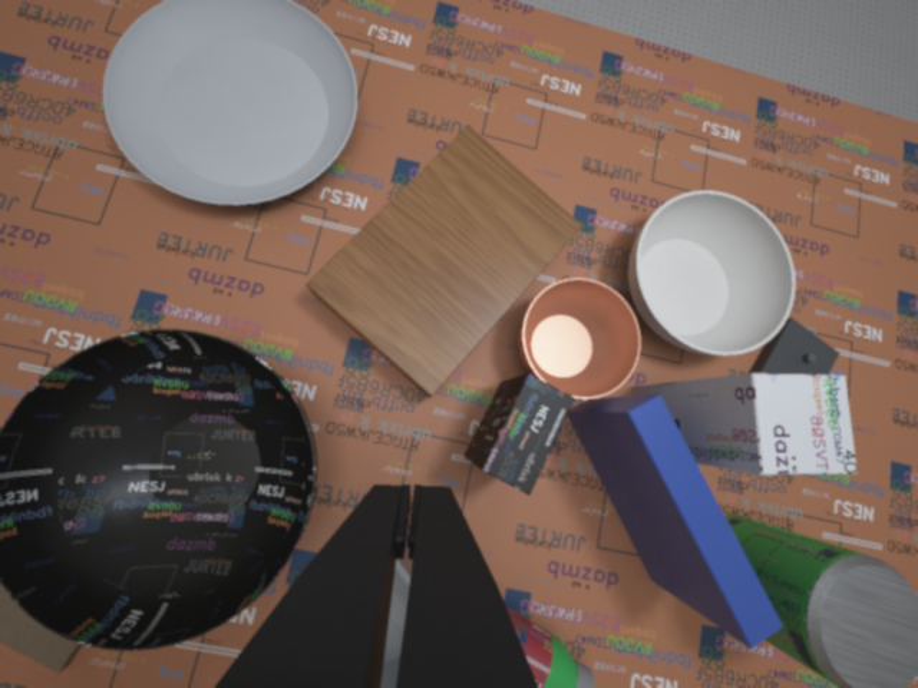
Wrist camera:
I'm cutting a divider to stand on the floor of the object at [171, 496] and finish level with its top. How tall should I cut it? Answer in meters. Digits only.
0.064
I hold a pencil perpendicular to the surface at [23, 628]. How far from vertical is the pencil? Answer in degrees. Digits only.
0
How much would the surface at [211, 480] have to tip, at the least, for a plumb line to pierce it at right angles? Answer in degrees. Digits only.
0
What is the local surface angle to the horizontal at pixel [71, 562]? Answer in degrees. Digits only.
56
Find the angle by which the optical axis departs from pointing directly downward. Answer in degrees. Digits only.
11
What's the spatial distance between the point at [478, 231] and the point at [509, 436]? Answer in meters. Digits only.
0.153
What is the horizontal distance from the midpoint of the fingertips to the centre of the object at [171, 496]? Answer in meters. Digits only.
0.143
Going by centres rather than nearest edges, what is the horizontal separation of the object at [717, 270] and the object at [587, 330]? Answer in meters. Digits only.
0.122
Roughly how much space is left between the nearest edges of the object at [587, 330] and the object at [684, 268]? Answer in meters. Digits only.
0.013
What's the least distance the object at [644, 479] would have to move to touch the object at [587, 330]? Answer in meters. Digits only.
0.004
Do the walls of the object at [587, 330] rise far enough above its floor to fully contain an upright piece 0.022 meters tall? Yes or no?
Yes.
